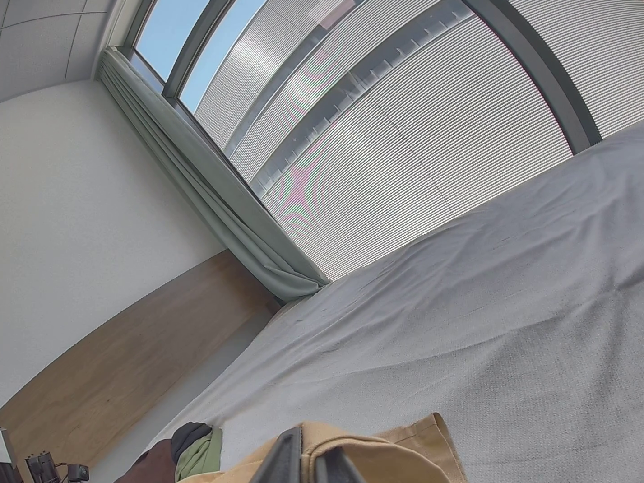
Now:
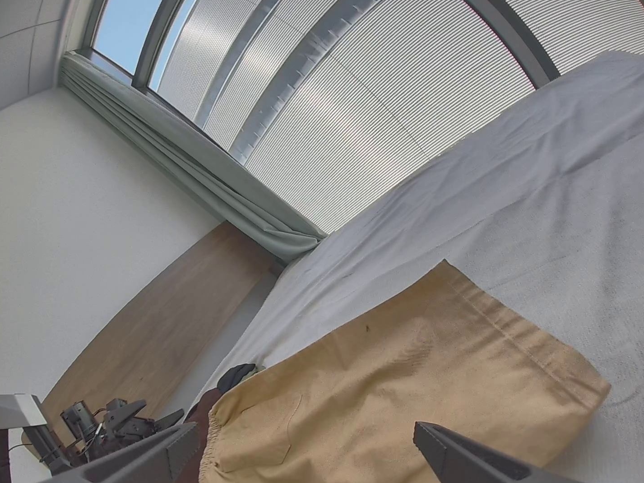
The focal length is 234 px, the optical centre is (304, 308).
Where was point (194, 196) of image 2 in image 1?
[202, 218]
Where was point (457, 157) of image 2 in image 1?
[481, 223]
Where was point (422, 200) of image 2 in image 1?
[432, 273]
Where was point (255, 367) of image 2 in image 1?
[211, 432]
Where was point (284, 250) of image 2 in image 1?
[282, 290]
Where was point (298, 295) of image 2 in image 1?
[279, 352]
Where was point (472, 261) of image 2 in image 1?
[473, 403]
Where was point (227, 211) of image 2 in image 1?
[231, 240]
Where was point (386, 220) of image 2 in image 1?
[388, 287]
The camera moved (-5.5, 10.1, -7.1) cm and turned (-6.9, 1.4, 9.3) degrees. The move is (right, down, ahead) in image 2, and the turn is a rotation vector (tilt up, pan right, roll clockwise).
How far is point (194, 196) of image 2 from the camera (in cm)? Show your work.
Same point in image 1: (202, 218)
Lens distortion: too large to triangulate
Estimated depth ≈ 121.5 cm
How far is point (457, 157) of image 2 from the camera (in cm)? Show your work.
Same point in image 1: (481, 223)
Lens distortion: too large to triangulate
Estimated depth ≈ 55.3 cm
